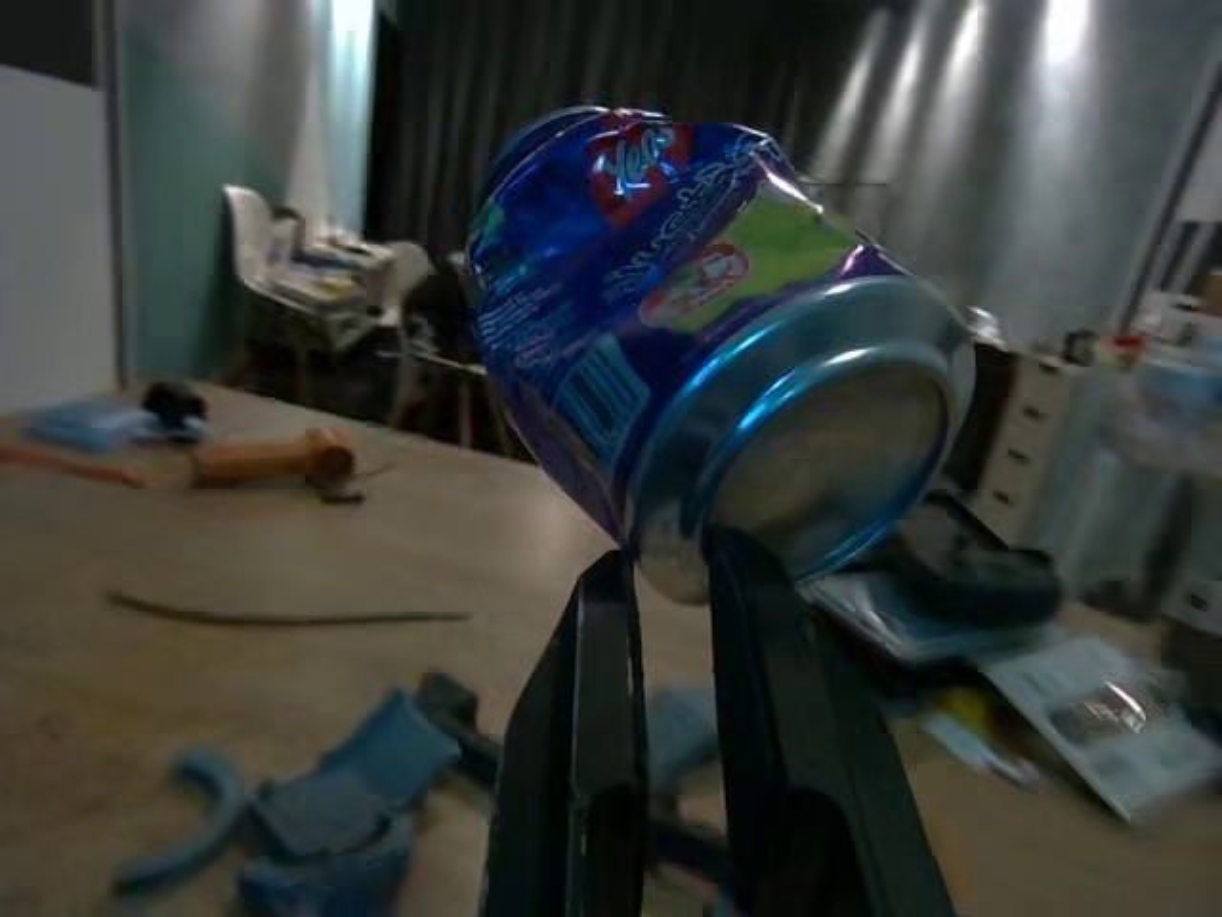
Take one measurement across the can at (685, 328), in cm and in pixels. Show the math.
Real size ≈ 10.3 cm
Edges: (506, 149), (885, 529)
Size in pixels = √((885 − 506)² + (529 − 149)²) = 537 px
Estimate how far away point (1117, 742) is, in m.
0.439
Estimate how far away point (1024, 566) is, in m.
0.497
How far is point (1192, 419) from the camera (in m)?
0.512
